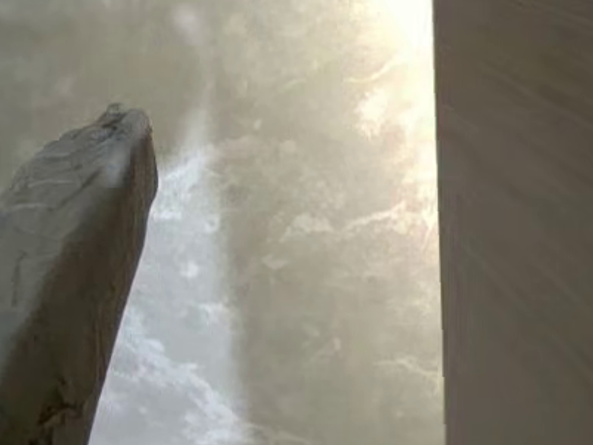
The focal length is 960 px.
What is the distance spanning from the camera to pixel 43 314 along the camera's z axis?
91mm

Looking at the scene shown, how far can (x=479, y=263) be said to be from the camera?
356 millimetres

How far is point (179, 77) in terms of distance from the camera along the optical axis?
572 mm

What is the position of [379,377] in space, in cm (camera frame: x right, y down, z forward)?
(5.9, 11.0, 67.6)

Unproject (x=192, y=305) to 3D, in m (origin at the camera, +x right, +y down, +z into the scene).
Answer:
(-0.063, 0.052, 0.624)

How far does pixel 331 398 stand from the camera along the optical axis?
67.3 cm

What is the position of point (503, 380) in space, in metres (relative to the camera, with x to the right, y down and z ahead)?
(0.077, 0.059, 0.350)

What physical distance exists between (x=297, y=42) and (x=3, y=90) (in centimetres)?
16.6

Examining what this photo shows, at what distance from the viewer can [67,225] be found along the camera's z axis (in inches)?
3.99

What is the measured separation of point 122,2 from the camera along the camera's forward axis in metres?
0.551

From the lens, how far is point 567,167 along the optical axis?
0.272 metres

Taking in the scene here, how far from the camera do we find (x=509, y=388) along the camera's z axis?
1.131 ft

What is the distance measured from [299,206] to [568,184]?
0.354m

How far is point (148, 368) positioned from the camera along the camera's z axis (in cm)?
63.2

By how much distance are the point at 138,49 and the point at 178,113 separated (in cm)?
4.4
